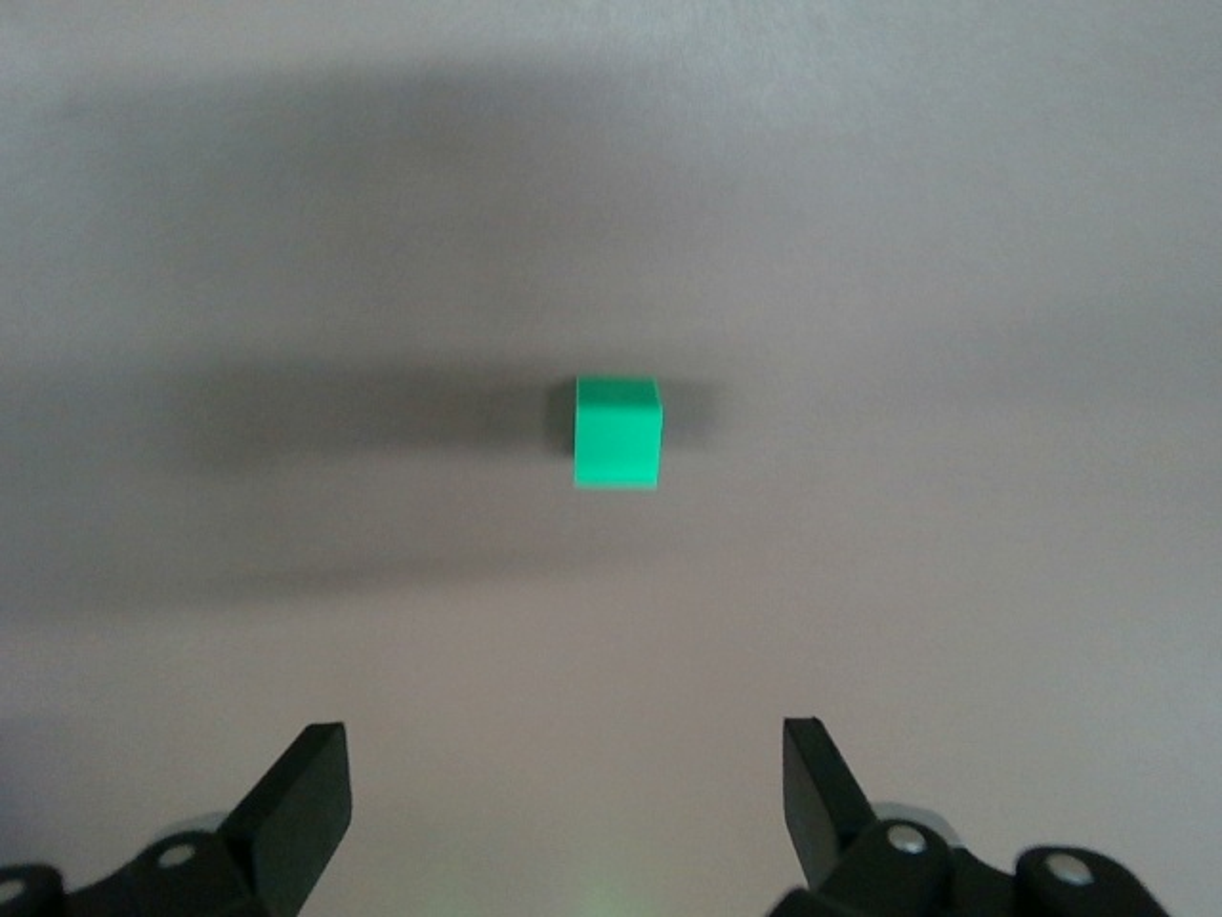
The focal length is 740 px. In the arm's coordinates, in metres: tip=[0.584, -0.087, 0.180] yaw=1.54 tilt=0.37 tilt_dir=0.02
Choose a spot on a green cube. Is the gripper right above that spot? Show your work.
Green cube: pixel (617, 453)
Where the gripper would land: (576, 431)
Offset right in the image ~ 0.017 m
Offset up in the image ~ -0.009 m
Image right, in the arm's axes = (cos(yaw), sin(yaw)) = (cos(1.54), sin(1.54)) = (0.031, 1.000)
Image up, in the arm's axes = (-sin(yaw), cos(yaw)) = (-1.000, 0.031)
Move = offset right * image right + offset up * image up = 0.017 * (0.031, 1.000) + (-0.009) * (-1.000, 0.031) = (0.010, 0.017) m
Goal = tip + move = (0.584, -0.087) + (0.010, 0.017) = (0.594, -0.070) m
Length of the move = sqrt(0.010**2 + 0.017**2) = 0.01972 m
Lined up (within 0.02 m)? 0.01972 < 0.02, so yes
